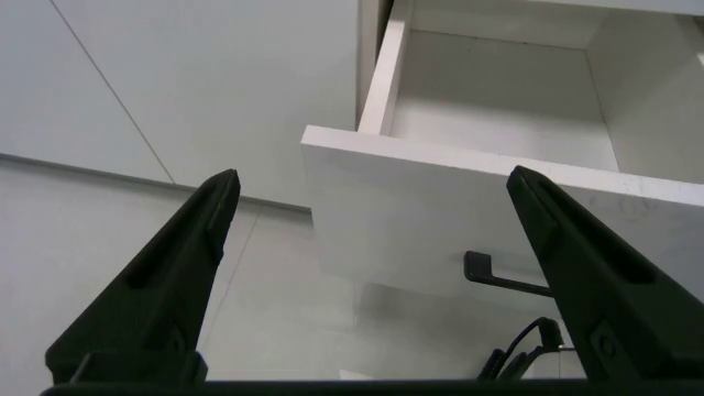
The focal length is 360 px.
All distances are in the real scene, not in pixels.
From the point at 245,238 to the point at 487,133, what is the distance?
0.58 meters

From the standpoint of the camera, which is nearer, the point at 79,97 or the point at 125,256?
the point at 79,97

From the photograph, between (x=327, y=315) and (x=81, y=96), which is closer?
(x=81, y=96)

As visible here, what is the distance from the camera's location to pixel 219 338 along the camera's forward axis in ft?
2.37

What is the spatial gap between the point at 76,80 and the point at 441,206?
1.645ft

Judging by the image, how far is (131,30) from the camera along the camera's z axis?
1.303 feet

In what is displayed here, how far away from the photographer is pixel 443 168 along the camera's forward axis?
10.47 inches

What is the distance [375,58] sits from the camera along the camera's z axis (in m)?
0.41

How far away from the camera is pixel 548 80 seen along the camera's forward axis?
1.905 ft

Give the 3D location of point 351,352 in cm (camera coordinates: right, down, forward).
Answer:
(0.0, 29.0, 69.3)

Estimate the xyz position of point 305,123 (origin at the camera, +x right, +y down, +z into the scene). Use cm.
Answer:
(-6.0, -10.5, 46.8)

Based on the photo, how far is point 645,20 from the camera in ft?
1.51

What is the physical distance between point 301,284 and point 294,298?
0.115ft

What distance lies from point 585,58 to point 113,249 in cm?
107.0

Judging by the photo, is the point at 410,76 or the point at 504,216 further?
the point at 410,76

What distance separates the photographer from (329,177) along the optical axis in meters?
0.30

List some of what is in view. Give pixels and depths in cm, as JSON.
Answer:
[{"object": "pulled-out drawer", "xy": [418, 209], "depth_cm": 30.9}]

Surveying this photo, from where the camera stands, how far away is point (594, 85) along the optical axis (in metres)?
0.57
